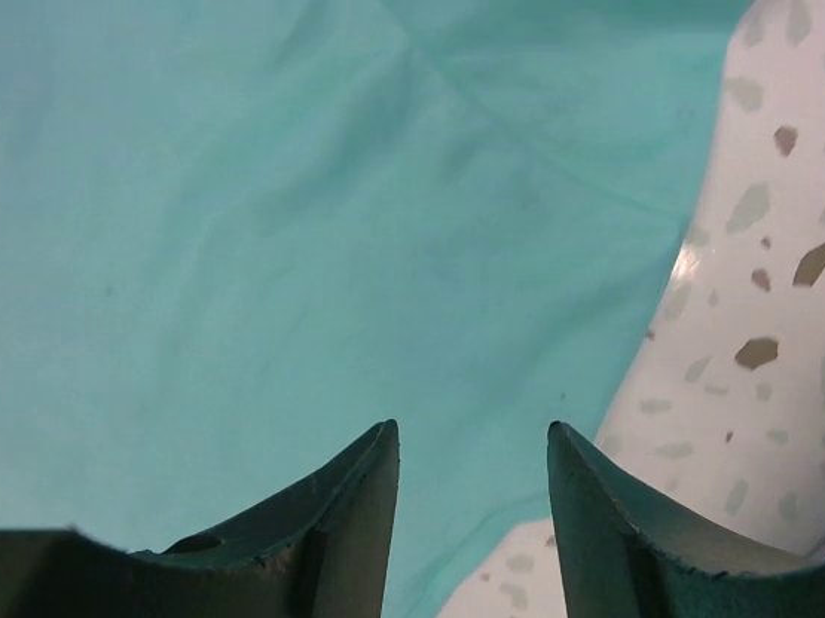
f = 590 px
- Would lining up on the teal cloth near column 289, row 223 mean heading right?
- Nope
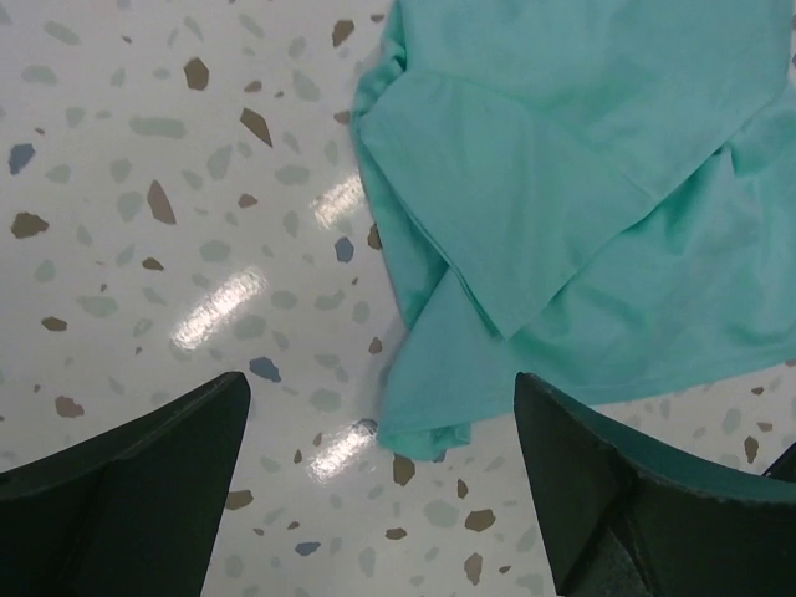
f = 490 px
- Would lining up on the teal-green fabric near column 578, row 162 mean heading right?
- Yep
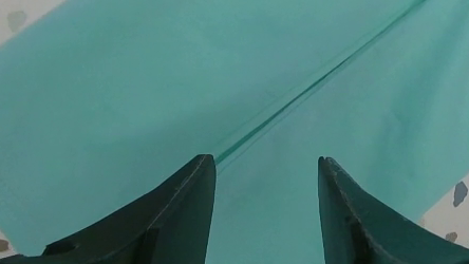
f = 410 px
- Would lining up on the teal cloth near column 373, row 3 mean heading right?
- Yep
